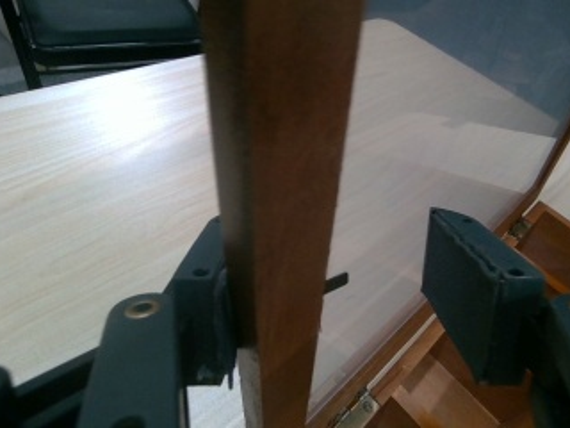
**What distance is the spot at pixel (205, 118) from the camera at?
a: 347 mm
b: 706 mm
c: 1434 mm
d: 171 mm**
a

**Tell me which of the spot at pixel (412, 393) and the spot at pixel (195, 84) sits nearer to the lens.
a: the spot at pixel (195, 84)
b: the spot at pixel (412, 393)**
b

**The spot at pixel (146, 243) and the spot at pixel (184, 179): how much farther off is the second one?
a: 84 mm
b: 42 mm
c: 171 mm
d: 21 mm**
b

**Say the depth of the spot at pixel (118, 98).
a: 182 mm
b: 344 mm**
b

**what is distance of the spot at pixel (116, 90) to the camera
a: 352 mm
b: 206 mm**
a

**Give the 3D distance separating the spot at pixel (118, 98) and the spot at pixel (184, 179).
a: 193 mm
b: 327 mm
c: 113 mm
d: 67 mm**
c

